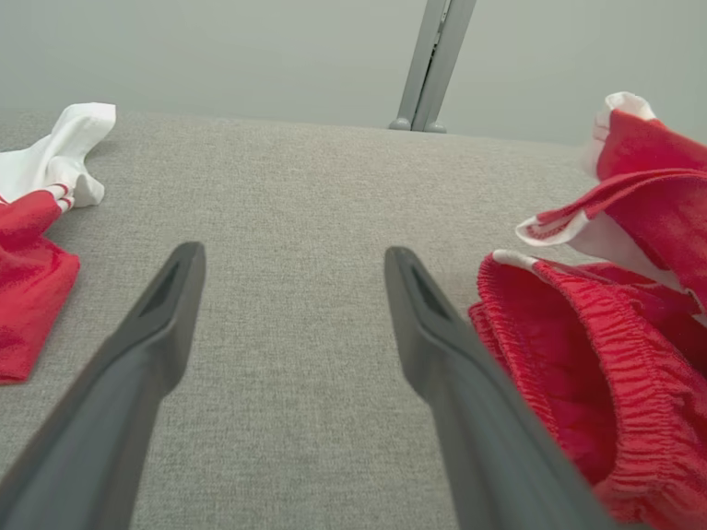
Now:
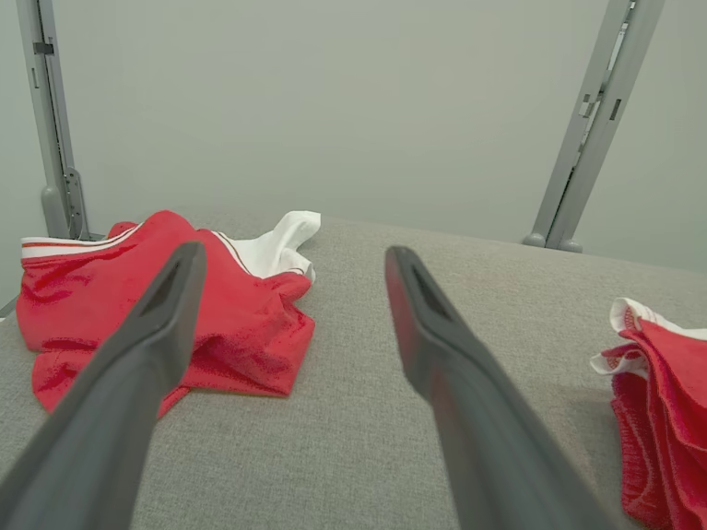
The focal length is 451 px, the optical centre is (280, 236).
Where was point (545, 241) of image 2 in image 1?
[410, 126]
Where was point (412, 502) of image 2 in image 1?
[202, 511]
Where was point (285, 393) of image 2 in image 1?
[19, 377]
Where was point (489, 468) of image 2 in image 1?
on the gripper
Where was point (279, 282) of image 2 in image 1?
[12, 209]
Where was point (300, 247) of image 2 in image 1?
[90, 154]
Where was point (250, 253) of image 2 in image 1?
[11, 170]
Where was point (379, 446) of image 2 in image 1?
[160, 432]
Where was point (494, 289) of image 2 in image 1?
[339, 183]
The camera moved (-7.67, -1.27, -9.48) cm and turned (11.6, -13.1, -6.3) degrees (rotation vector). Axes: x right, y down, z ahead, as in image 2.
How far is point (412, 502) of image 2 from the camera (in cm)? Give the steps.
Same point in image 1: (202, 511)
Lens distortion: small
Corrected for the turn = (202, 511) rotated by (-11.6, 13.1, 6.3) degrees = (263, 641)
Parallax in x = 263 - 412 = -149 px
Pixels from centre = 263 - 280 = -17 px
Depth = (focal length * move right - pixels from centre * move ahead) / parallax = (451 * (-7.67) - (-17) * (-9.48)) / (-149) = (-3459.17 - 161.16) / (-149) = -3620.33 / (-149) = 24.3 cm
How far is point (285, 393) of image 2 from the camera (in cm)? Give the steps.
Same point in image 1: (19, 377)
Lens distortion: small
Corrected for the turn = (19, 377) rotated by (-11.6, 13.1, 6.3) degrees = (111, 440)
Parallax in x = 111 - 285 = -174 px
Pixels from centre = 111 - 280 = -169 px
Depth = (focal length * move right - pixels from centre * move ahead) / parallax = (451 * (-7.67) - (-169) * (-9.48)) / (-174) = (-3459.17 - 1602.12) / (-174) = -5061.29 / (-174) = 29.1 cm
